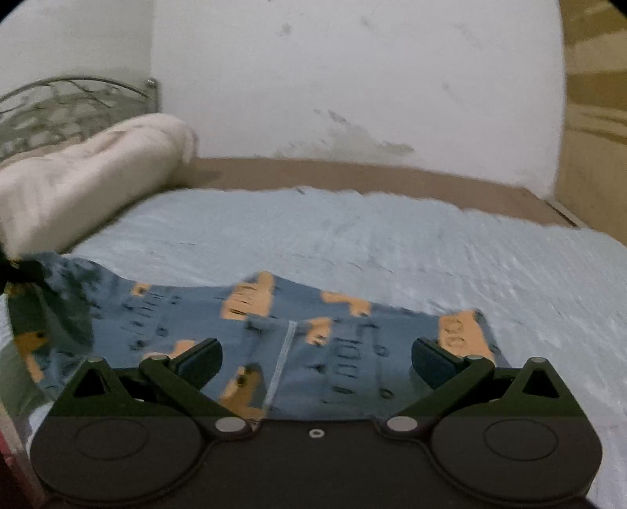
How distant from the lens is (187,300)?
10.16 inches

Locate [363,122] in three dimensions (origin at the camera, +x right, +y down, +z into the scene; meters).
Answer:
(0.210, -0.678, 1.214)

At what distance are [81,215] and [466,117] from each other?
140.1cm

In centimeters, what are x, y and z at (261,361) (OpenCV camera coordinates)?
(-3.8, 6.2, 18.9)

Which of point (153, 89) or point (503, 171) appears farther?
point (153, 89)

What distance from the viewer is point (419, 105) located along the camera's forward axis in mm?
1095

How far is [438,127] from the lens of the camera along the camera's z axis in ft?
3.657

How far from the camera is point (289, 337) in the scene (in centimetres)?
20.5

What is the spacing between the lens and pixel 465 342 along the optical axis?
209mm

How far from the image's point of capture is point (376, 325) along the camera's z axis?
22.6 cm

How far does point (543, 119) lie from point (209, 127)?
1742 mm

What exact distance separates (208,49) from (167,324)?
1.678 meters

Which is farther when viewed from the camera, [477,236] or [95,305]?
[477,236]

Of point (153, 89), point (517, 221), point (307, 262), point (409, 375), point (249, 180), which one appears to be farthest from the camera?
point (153, 89)

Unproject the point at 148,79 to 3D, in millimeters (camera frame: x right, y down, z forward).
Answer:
(-1070, -1206, 1329)

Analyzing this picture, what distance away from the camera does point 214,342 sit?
0.119 meters

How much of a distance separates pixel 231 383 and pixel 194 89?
1.753m

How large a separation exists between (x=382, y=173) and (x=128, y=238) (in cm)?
95.7

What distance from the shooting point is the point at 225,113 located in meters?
1.382

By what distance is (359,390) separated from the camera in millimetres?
175

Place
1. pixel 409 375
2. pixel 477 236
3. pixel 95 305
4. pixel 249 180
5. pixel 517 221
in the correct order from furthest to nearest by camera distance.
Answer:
pixel 249 180
pixel 517 221
pixel 477 236
pixel 95 305
pixel 409 375

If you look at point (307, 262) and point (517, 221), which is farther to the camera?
point (517, 221)

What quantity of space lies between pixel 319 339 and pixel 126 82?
1877 mm
